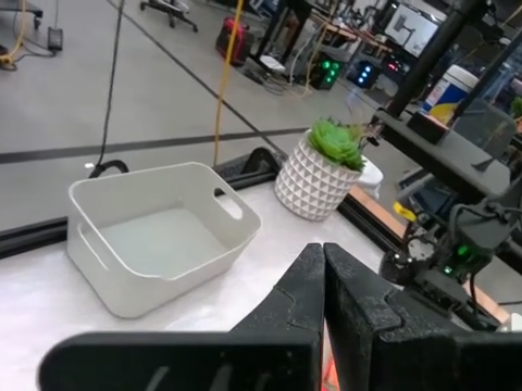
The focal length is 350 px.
**Question:** Figure out whether the white bin at (158,238) lies left or right of the hand.
**Answer:** Left

**Question:** Give the along-axis distance from the fingertip plane to the white bin at (158,238). Measure in centimetres. No need to be exact.
**Answer:** 32 cm

